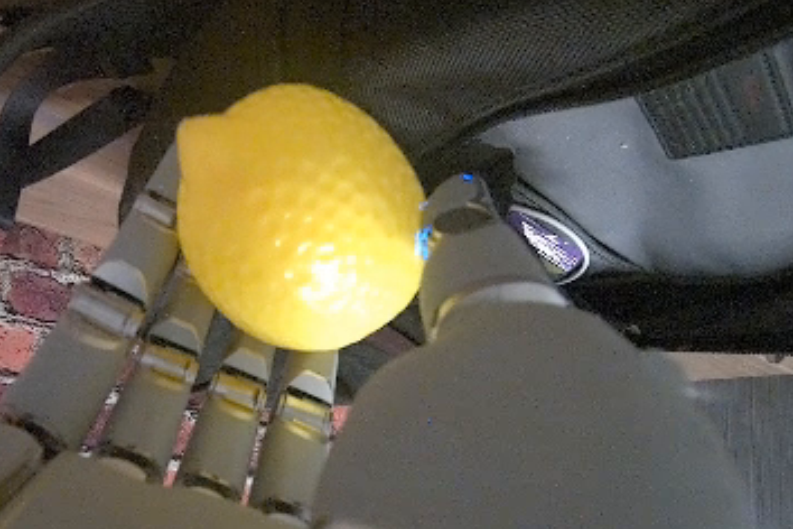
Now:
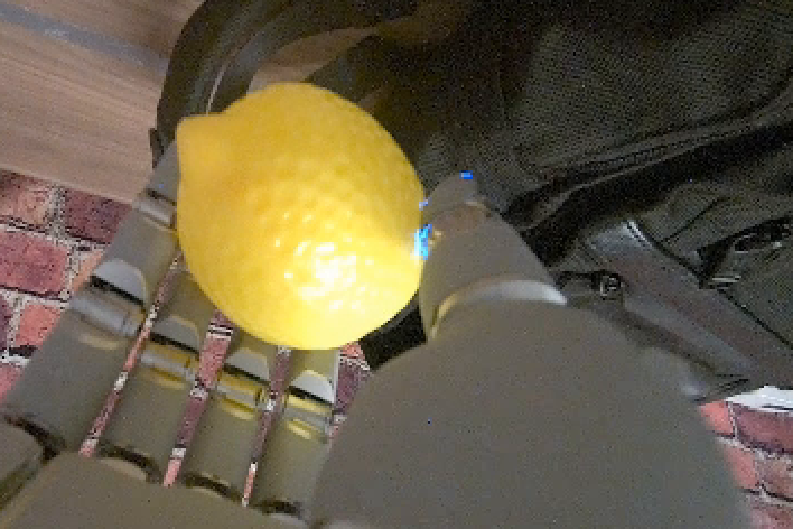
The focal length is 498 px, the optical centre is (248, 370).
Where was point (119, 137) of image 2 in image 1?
out of view
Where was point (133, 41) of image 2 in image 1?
out of view
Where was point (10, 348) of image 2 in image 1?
out of view
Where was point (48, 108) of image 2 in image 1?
out of view
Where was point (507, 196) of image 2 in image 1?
hidden
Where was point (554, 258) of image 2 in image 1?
hidden
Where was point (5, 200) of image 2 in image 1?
out of view
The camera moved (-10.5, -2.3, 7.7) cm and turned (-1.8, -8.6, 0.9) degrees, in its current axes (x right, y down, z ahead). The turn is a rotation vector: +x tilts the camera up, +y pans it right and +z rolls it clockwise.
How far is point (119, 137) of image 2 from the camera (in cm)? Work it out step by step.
Match in image 1: out of view, so can't triangulate
Depth ≈ 43.4 cm
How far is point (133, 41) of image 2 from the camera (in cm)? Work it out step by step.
Match in image 1: out of view, so can't triangulate
Depth ≈ 32.1 cm
